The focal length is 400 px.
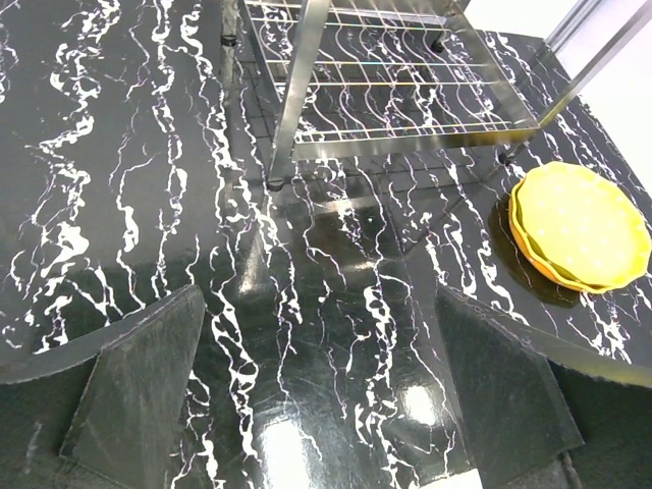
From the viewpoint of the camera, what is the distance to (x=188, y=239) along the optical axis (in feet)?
1.375

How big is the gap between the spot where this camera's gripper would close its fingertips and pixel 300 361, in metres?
0.261

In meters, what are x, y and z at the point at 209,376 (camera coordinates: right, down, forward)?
(-0.109, 0.118, 0.364)

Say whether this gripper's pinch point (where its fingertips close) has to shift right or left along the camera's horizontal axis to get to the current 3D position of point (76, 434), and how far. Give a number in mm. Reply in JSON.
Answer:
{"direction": "left", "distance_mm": 44}

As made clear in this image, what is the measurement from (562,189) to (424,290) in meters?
0.285

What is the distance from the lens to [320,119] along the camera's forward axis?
55.0 centimetres

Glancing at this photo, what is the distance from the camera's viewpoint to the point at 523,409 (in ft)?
0.287

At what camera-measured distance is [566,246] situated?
53.1 centimetres

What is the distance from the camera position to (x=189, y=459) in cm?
33.0

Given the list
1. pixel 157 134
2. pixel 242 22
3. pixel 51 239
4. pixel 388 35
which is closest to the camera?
pixel 51 239

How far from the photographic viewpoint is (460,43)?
0.740 metres

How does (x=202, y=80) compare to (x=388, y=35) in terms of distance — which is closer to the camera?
(x=202, y=80)

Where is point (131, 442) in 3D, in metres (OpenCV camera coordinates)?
(-0.046, 0.046, 0.093)

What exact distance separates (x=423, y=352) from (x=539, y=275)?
0.710 ft

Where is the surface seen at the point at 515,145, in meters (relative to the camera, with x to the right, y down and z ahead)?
(0.294, -0.161, 0.616)

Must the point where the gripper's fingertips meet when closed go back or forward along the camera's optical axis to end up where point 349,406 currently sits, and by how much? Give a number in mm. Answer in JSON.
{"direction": "forward", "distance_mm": 235}

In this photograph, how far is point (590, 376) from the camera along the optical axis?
0.229ft

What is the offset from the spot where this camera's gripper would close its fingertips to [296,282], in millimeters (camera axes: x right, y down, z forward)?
(-31, 18, 281)

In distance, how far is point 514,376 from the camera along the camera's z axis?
0.300ft

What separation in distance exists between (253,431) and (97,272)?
0.211 metres

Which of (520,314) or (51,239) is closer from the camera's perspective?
(51,239)

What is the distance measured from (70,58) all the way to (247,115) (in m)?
0.223

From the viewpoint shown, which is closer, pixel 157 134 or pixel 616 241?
pixel 157 134

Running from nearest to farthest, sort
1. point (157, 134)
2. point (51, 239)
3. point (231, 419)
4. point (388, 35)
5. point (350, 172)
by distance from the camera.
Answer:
1. point (231, 419)
2. point (51, 239)
3. point (157, 134)
4. point (350, 172)
5. point (388, 35)

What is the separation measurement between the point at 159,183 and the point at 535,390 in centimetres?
43.7

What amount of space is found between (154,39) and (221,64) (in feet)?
0.312

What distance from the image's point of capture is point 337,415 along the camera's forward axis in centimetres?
37.8
